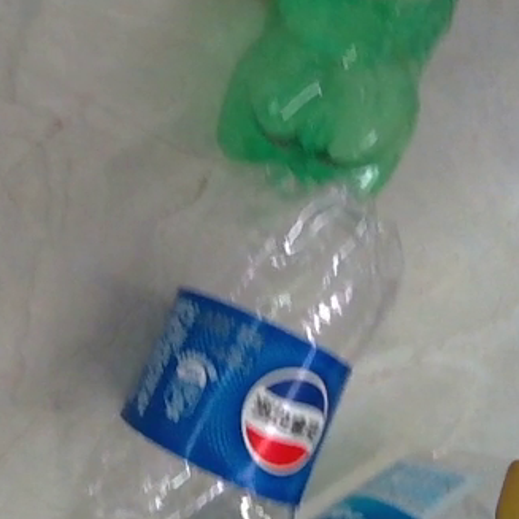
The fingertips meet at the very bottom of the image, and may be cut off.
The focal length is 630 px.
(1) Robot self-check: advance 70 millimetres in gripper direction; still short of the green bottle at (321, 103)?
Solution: Yes.
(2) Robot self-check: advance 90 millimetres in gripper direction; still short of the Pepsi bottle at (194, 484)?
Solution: No.
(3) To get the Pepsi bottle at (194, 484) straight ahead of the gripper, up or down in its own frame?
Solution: down
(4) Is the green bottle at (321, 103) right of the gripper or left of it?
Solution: right
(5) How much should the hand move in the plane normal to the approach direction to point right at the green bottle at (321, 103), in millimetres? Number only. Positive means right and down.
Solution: (42, -33)
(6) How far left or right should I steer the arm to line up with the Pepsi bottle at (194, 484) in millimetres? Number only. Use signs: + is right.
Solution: 3
